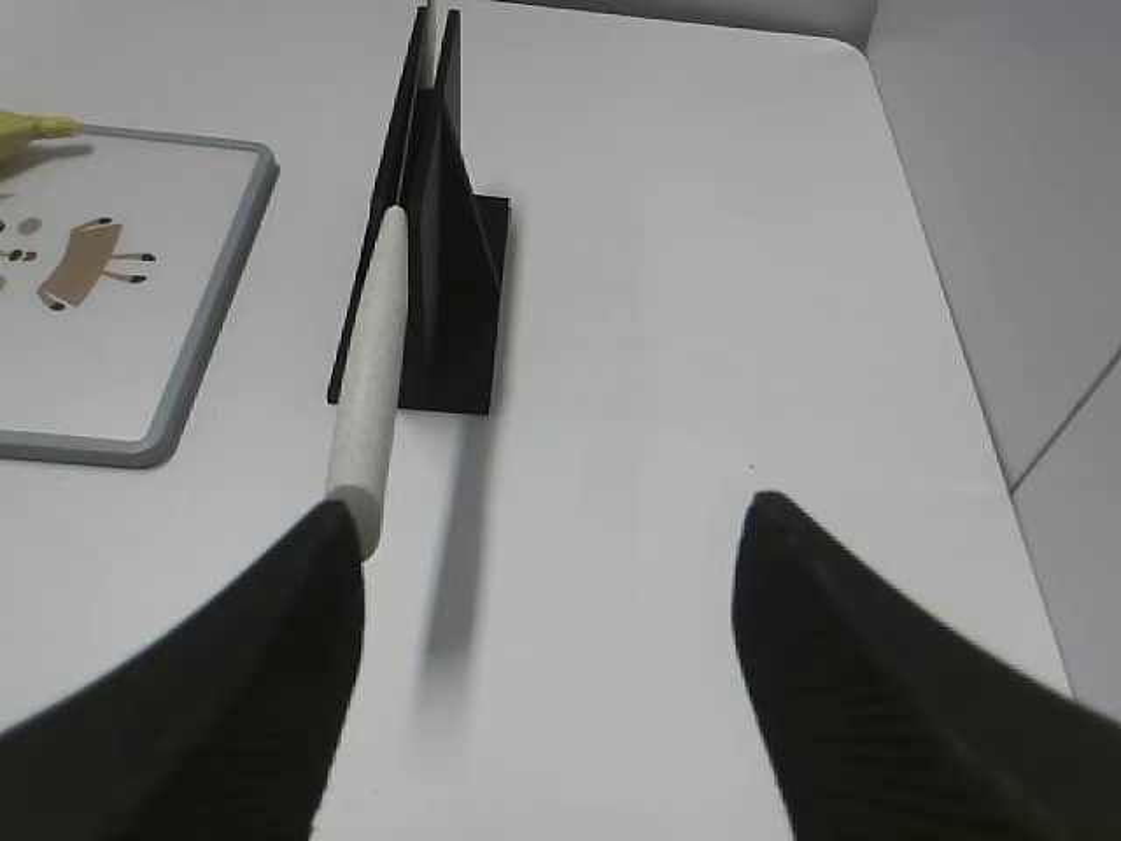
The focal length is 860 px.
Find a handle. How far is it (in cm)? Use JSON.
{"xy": [370, 377], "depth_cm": 28.3}
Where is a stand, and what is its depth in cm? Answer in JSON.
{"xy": [458, 261], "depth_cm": 44.5}
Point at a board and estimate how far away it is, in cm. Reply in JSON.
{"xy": [167, 402], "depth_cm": 39.8}
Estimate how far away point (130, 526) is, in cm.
36.8
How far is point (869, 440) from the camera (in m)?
0.43
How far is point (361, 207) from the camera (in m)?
0.50
